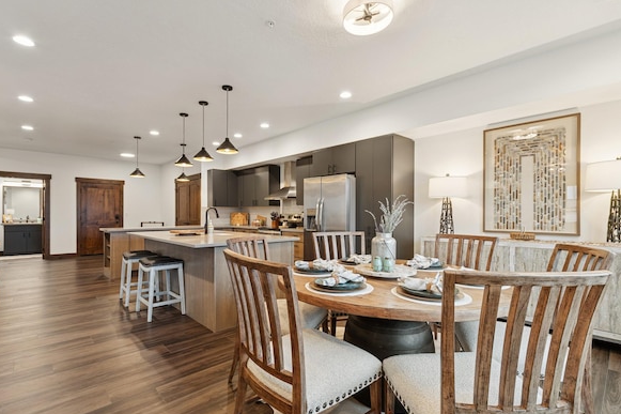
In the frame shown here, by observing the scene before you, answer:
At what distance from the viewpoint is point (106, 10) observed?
214 centimetres

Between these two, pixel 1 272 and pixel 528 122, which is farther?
pixel 1 272

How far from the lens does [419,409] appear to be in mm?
1068

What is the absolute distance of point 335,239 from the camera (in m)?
2.76

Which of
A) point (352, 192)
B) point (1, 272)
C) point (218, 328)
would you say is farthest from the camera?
point (1, 272)

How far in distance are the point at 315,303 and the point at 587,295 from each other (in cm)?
93

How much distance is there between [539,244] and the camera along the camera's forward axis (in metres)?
2.95

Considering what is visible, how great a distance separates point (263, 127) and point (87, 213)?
19.9 ft

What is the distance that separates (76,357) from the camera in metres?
2.30

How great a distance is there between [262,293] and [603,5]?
3.01 meters

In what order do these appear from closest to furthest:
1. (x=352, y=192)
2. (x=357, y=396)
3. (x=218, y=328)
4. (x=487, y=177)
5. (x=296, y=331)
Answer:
(x=296, y=331)
(x=357, y=396)
(x=218, y=328)
(x=487, y=177)
(x=352, y=192)

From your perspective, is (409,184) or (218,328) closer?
(218,328)

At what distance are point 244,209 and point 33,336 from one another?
5.25 meters

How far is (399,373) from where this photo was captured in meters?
1.26

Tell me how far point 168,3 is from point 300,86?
1.67m

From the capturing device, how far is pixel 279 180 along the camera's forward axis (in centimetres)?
667

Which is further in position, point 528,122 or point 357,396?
point 528,122

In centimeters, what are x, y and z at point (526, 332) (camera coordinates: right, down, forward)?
(115, 67, 161)

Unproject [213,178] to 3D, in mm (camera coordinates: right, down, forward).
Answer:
(-2338, -690, 7118)

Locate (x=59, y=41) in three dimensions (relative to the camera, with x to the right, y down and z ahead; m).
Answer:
(-2.15, -1.42, 2.52)

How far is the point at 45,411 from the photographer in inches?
66.2

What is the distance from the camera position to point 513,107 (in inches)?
118

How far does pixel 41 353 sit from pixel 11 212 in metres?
9.92
